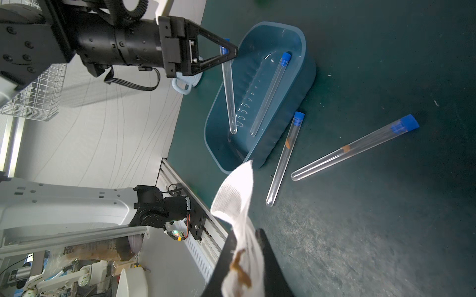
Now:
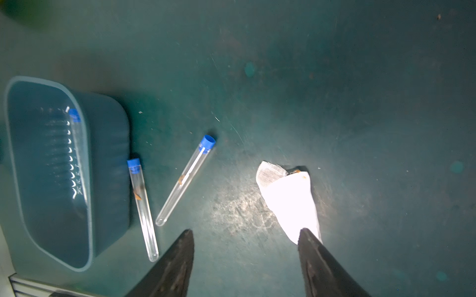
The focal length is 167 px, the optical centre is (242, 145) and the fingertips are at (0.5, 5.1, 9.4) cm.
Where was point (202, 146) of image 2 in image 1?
[402, 125]
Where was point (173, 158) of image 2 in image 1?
[343, 127]
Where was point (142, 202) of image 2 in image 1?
[287, 152]
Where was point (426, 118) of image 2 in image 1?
out of view
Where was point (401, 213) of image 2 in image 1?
out of view
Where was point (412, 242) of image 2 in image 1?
out of view
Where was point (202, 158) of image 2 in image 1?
[389, 138]
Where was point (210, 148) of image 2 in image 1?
[408, 130]
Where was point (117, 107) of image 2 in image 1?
[315, 63]
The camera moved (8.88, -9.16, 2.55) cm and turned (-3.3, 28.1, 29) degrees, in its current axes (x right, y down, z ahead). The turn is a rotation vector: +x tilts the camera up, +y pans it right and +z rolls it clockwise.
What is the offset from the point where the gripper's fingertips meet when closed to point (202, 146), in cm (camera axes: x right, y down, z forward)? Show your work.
Same point in image 1: (402, 125)
Lens distortion: small
Corrected for the turn = (402, 125) rotated by (3.3, -28.1, -29) degrees = (270, 80)
Parallax in x = 270 - 202 = 68 px
Pixels from centre = 270 - 242 = 28 px
Depth = (focal length × move right - pixels from centre × move ahead) / parallax = (167 × 8.88 - 28 × 2.55) / 68 = (1482.96 - 71.4) / 68 = 1411.56 / 68 = 20.8 cm
Right of the camera = (x - centre x) × depth / focal length = (202 - 242) × 20.8 / 167 = -5.0 cm
Down from the camera = (y - centre y) × depth / focal length = (146 - 145) × 20.8 / 167 = 0.1 cm
Offset = (right, down, depth) - fingertips = (-5.0, 0.1, 20.8) - (0.5, 5.1, 9.4) = (-5.5, -5.0, 11.4) cm
Between the fingers? no
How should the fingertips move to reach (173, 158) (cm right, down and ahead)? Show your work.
Same point in image 1: (343, 127)
Lens distortion: small
Corrected for the turn = (343, 127) rotated by (3.3, -28.1, -29) degrees = (234, 98)
Parallax in x = 234 - 173 = 61 px
Pixels from centre = 234 - 242 = -8 px
Depth = (focal length × move right - pixels from centre × move ahead) / parallax = (167 × 8.88 - (-8) × 2.55) / 61 = (1482.96 - (-20.4)) / 61 = 1503.36 / 61 = 24.6 cm
Right of the camera = (x - centre x) × depth / focal length = (173 - 242) × 24.6 / 167 = -10.2 cm
Down from the camera = (y - centre y) × depth / focal length = (158 - 145) × 24.6 / 167 = 1.9 cm
Offset = (right, down, depth) - fingertips = (-10.2, 1.9, 24.6) - (0.5, 5.1, 9.4) = (-10.7, -3.2, 15.2) cm
Between the fingers? no
